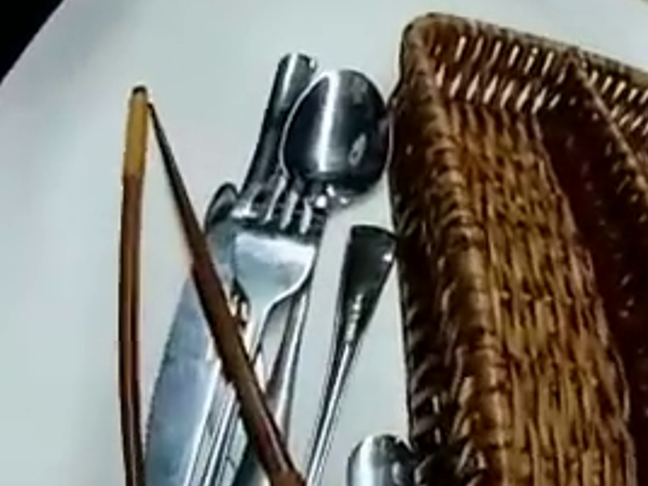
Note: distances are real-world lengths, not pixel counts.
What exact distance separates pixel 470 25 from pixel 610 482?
0.19 meters

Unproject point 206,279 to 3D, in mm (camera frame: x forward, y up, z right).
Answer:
(167, -12, -39)

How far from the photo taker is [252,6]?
299 millimetres

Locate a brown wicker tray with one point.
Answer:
[513,366]

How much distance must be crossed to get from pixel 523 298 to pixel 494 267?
16 millimetres

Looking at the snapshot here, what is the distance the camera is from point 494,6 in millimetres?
356

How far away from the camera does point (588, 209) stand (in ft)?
0.66

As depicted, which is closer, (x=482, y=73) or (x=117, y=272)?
(x=117, y=272)

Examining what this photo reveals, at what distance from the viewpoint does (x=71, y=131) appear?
8.24 inches

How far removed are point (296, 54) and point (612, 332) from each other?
0.671 feet

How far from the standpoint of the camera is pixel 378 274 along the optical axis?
18.0 cm

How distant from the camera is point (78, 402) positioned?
13.6 cm

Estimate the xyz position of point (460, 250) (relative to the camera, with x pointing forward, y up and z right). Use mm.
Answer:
(132, -1, 36)

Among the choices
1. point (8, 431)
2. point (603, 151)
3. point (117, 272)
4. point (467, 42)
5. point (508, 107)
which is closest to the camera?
point (8, 431)

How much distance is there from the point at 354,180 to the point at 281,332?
7.2 cm

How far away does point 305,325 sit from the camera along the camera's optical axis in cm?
16.4

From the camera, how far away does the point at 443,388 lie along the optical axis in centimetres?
12.7

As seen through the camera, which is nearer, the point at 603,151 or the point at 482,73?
the point at 603,151
